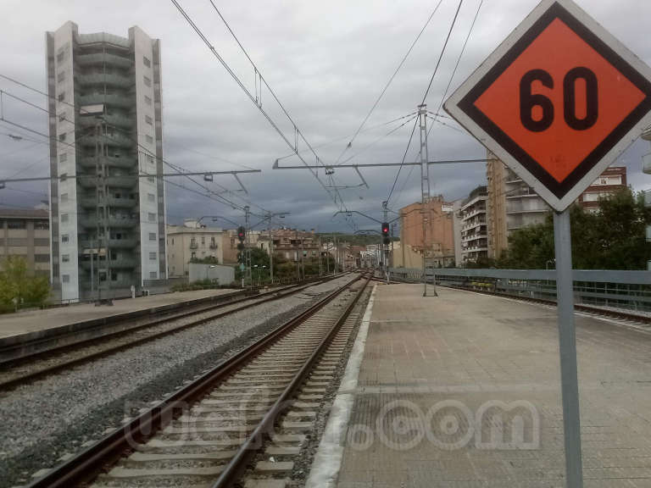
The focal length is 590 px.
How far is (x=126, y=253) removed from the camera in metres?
59.7

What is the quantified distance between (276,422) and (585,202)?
7201cm

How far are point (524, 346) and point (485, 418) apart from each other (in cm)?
534

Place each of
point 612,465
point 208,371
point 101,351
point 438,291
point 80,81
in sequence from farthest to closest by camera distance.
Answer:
1. point 80,81
2. point 438,291
3. point 101,351
4. point 208,371
5. point 612,465

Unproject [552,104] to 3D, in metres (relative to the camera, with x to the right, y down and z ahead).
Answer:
(0.91, -0.56, 2.35)

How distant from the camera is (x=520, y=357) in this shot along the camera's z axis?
32.1ft

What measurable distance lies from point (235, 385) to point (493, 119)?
740cm

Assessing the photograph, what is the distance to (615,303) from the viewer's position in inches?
722

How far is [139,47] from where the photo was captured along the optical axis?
5888 cm

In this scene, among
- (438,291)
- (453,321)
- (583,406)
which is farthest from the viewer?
(438,291)

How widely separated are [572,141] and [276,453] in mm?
4146

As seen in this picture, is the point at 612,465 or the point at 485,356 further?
the point at 485,356

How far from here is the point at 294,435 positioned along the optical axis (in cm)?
607

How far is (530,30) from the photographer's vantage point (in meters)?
2.39

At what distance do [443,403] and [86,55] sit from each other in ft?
196

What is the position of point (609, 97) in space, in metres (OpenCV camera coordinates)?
(1.11, -0.58, 2.31)

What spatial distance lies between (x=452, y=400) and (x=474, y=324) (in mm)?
8754

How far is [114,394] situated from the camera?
28.7ft

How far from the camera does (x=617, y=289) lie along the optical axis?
1825cm

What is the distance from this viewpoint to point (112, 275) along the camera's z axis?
60.3m

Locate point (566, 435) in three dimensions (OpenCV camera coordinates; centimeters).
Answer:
(95, 76, 232)

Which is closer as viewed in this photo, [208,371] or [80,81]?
[208,371]
